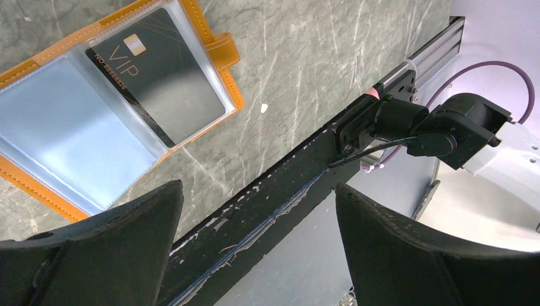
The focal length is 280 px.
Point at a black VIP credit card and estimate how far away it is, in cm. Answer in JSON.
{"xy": [143, 57], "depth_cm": 17.4}
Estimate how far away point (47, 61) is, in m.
0.15
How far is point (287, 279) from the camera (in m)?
0.45
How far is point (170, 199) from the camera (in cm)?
12.9
